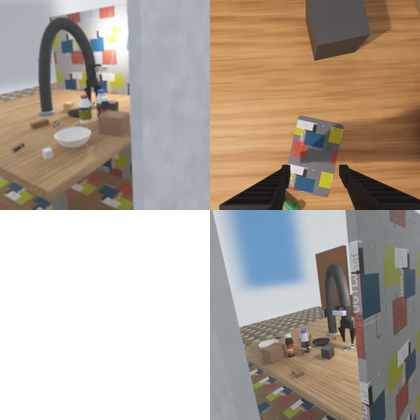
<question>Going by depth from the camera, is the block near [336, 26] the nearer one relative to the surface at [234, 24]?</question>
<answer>Yep</answer>
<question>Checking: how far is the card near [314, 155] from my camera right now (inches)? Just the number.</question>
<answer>7.7</answer>
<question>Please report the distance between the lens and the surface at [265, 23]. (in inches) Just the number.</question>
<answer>7.7</answer>
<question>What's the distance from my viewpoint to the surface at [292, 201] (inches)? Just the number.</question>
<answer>7.7</answer>
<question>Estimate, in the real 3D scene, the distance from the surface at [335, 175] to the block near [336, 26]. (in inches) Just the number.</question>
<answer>6.2</answer>
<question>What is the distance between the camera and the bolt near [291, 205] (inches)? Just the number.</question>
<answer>7.3</answer>
